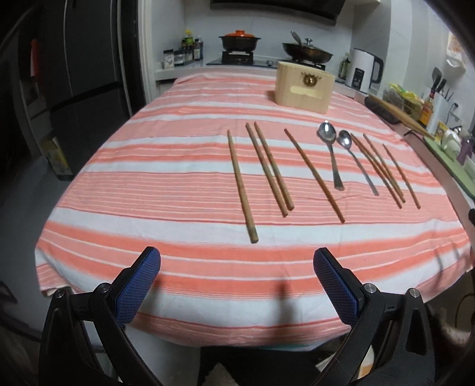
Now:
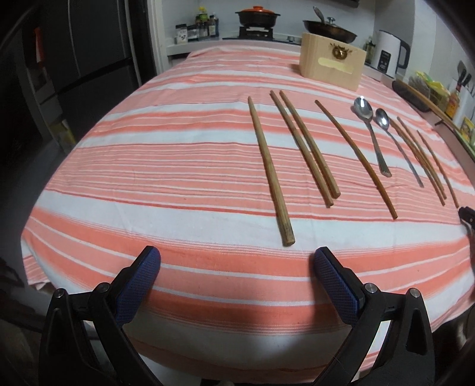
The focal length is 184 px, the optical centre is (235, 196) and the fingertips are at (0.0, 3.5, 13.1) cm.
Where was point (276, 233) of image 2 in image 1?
[246, 234]
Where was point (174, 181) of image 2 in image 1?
[174, 202]
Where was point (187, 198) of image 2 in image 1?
[184, 214]
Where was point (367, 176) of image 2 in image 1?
[321, 191]
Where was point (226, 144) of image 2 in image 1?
[211, 174]
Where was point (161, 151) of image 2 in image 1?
[161, 179]
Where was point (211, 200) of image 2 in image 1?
[201, 215]
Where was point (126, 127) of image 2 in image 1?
[129, 156]
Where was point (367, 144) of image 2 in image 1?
[326, 164]
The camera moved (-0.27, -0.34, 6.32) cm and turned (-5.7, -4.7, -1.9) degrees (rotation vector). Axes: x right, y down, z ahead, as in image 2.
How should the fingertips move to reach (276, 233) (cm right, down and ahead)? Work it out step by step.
Match in image 1: (246, 234)
Lens distortion: small
With the camera's turn undone = (246, 234) rotated by (5.7, 4.7, 1.9) degrees = (260, 216)
Disparity in y = 216 − 233 = -17 px
Pixels from centre = 216 − 196 = 20 px
Depth = (focal length × move down − pixels from centre × move ahead) / disparity = (184 × (-0.34) − 20 × 6.32) / (-17) = (-62.56 − 126.4) / (-17) = -188.96 / (-17) = 11.1 cm
Right of the camera = (x − centre x) × depth / focal length = (276 − 235) × 11.1 / 184 = 2.5 cm
Down from the camera = (y − centre y) × depth / focal length = (233 − 196) × 11.1 / 184 = 2.2 cm
Offset = (right, down, depth) − fingertips = (2.5, 2.2, 11.1) − (0.0, 3.5, 13.1) = (2.5, -1.3, -2.0) cm
Between the fingers? maybe
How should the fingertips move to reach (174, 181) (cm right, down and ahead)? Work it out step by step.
Match in image 1: (174, 202)
Lens distortion: small
With the camera's turn undone = (174, 202) rotated by (5.7, 4.7, 1.9) degrees = (190, 182)
Disparity in x = 190 − 174 = 16 px
Pixels from centre = 190 − 235 = -45 px
Depth = (focal length × move right − pixels from centre × move ahead) / disparity = (184 × (-0.27) − (-45) × 6.32) / 16 = (-49.68 − (-284.4)) / 16 = 234.72 / 16 = 14.7 cm
Right of the camera ≈ -5.1 cm
Down from the camera ≈ -1.2 cm
Offset = (right, down, depth) − fingertips = (-5.1, -1.2, 14.7) − (0.0, 3.5, 13.1) = (-5.1, -4.7, 1.6) cm
Between the fingers? no
